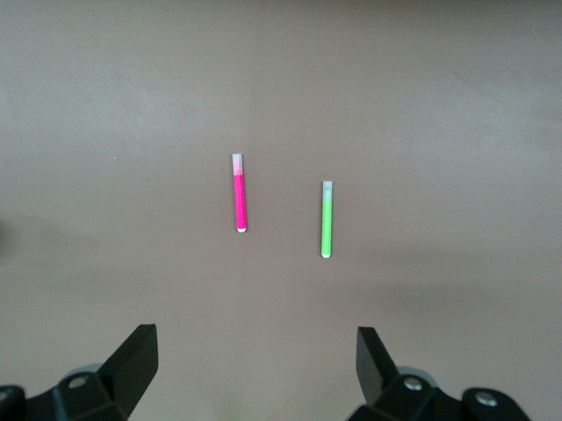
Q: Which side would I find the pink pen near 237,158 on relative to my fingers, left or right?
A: left
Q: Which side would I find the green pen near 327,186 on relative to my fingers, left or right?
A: right
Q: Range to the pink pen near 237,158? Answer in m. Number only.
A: 0.571
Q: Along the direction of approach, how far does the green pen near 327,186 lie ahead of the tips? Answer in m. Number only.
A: 0.422
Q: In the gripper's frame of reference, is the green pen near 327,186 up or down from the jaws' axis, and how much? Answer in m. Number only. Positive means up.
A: 0.055
